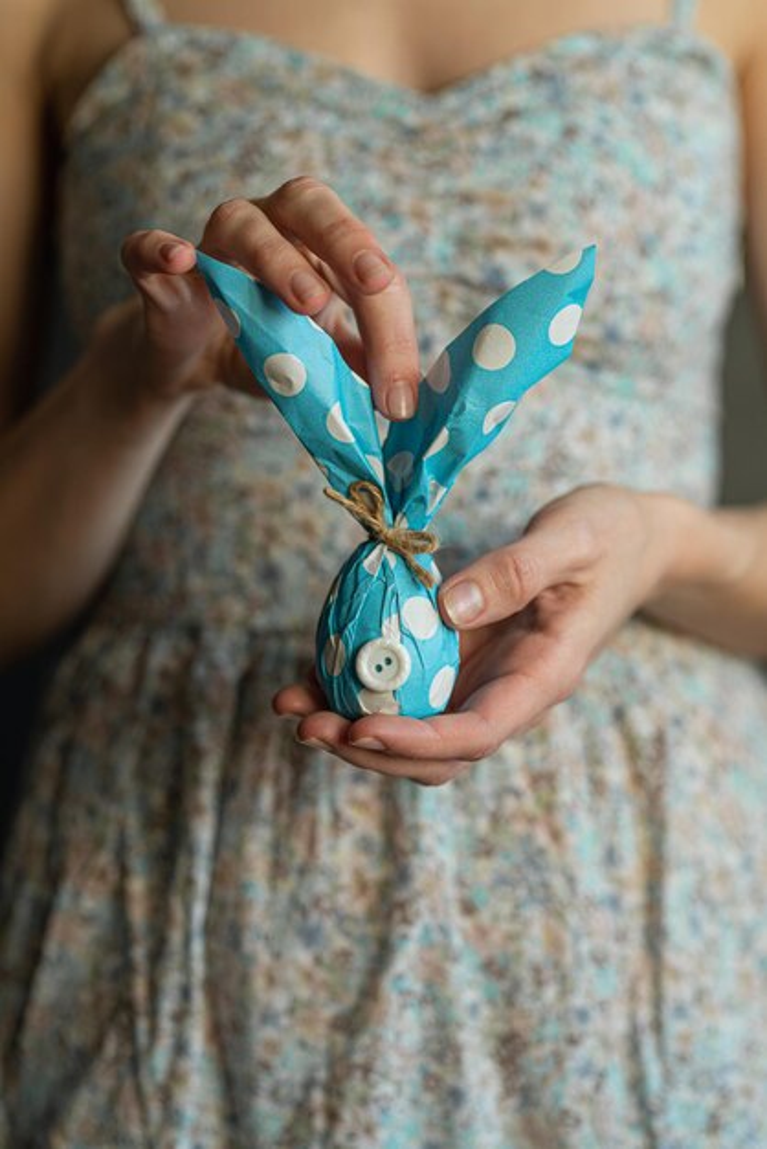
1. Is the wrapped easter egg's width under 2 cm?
No.
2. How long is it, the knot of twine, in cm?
Looks like 4.5 cm.
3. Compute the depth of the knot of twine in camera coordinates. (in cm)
It's about 65.6 cm away.
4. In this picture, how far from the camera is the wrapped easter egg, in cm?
Depth: 66.5 cm.
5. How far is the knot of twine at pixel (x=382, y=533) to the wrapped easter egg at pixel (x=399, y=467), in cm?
I get 2.3 cm.
